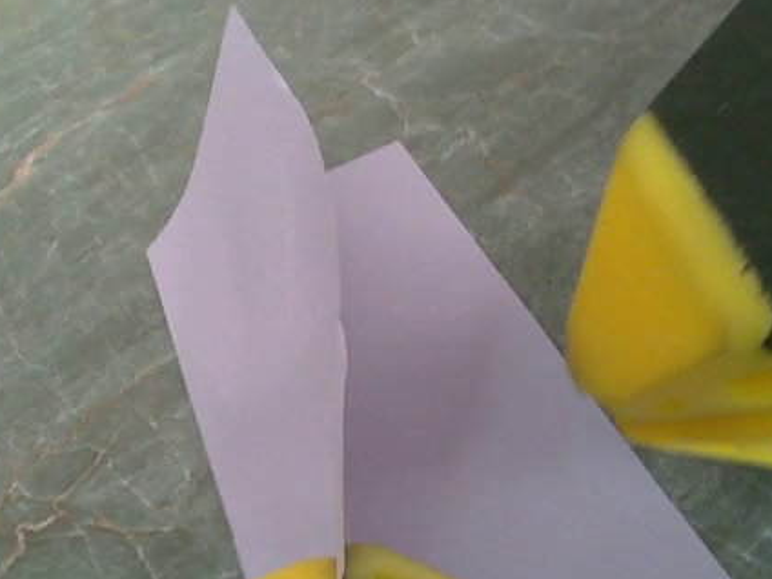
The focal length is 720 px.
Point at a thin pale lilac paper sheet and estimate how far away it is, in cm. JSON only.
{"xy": [485, 467], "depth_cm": 17.9}
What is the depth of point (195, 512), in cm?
19.0
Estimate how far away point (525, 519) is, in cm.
16.8
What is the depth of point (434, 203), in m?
0.242
